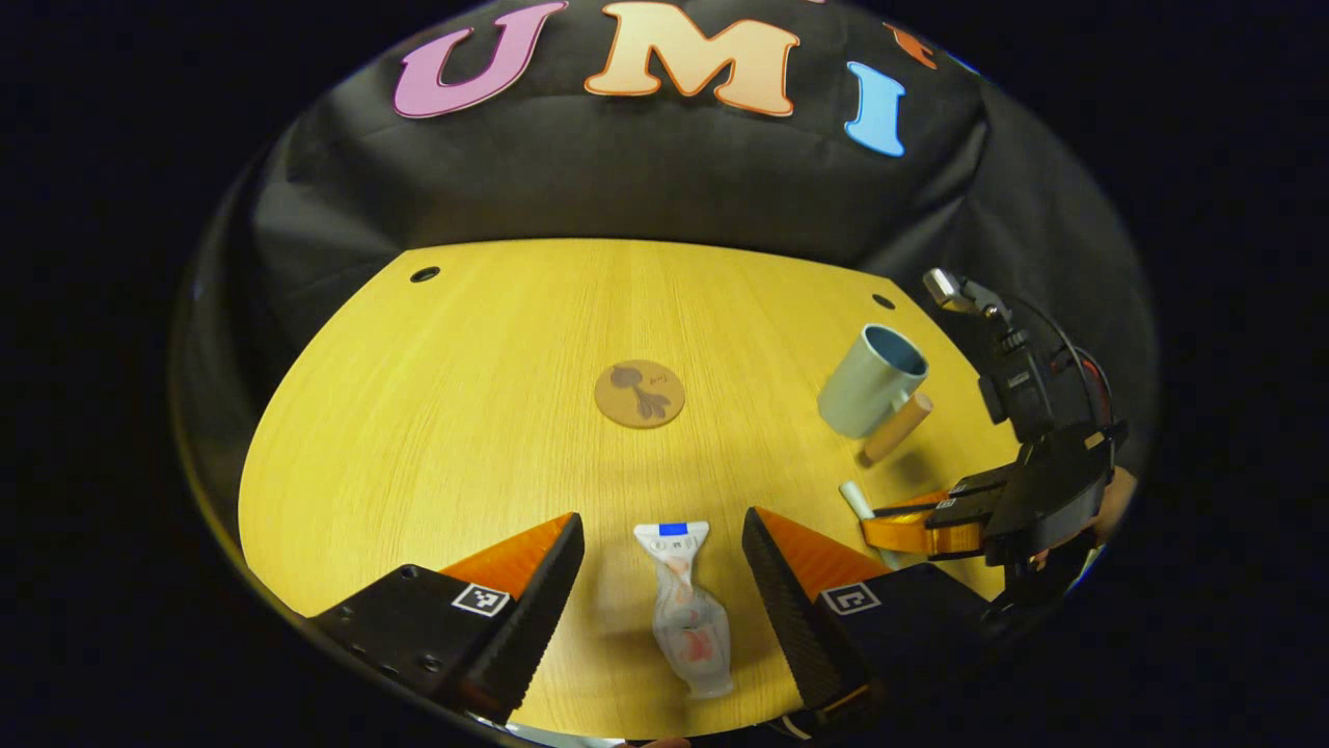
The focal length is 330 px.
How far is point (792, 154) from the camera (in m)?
0.426
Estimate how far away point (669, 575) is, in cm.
17.1
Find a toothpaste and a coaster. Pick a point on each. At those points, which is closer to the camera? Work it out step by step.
Toothpaste: at (685, 608), depth ≈ 15.2 cm
Coaster: at (640, 395), depth ≈ 29.1 cm
Depths: 15.2 < 29.1
Closer to the camera: toothpaste
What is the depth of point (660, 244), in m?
0.571
